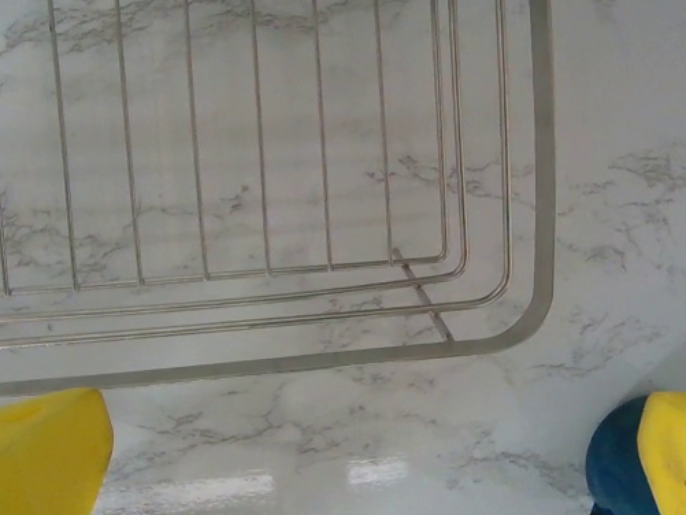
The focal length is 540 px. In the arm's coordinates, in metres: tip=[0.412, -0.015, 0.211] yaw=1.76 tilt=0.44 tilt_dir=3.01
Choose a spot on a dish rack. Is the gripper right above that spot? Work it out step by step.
Dish rack: pixel (14, 336)
Going straight down, the gripper lands at: (324, 271)
Offset right in the picture ≈ -0.159 m
Offset up in the picture ≈ -0.031 m
Picture right, in the arm's axes = (cos(yaw), sin(yaw)) = (cos(1.76), sin(1.76)) = (-0.188, 0.982)
Picture up, in the arm's axes = (-sin(yaw), cos(yaw)) = (-0.982, -0.188)
Move = offset right * picture right + offset up * picture up = -0.159 * (-0.188, 0.982) + (-0.031) * (-0.982, -0.188) = (0.060, -0.150) m
Target = tip + move = (0.412, -0.015) + (0.060, -0.150) = (0.472, -0.165) m
Distance to move = sqrt(0.060^2 + (-0.150)^2) = 0.162 m
Lined up (within 0.02 m)? 0.162 >= 0.02, so no
